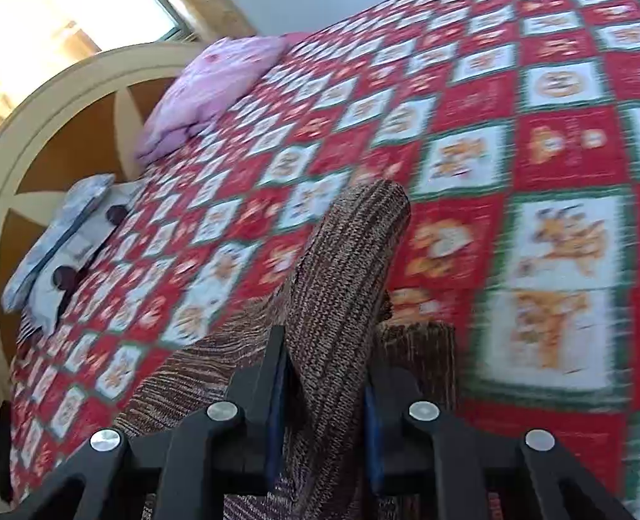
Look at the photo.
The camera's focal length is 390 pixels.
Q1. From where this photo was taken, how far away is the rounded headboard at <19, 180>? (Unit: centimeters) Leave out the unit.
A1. 95.8

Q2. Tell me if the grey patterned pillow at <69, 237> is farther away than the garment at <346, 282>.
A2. yep

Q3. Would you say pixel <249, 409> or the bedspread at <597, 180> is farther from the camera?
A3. bedspread at <597, 180>

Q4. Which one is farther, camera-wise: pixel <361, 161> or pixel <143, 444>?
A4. pixel <361, 161>

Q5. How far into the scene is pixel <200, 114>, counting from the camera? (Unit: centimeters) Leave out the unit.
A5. 106.1

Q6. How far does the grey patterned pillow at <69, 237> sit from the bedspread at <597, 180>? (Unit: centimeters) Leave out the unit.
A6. 106.5

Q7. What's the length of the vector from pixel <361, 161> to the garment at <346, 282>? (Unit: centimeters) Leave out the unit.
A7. 32.7

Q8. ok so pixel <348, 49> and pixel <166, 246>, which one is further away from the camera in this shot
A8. pixel <348, 49>

